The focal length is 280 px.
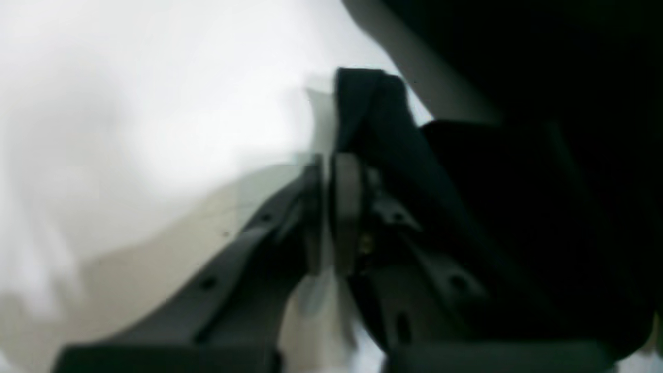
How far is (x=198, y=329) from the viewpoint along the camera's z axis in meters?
0.050

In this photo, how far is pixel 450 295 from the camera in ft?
0.193

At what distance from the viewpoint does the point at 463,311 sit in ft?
0.180

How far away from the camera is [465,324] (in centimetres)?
5.2

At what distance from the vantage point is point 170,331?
0.164ft

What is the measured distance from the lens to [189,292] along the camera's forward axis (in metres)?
0.059
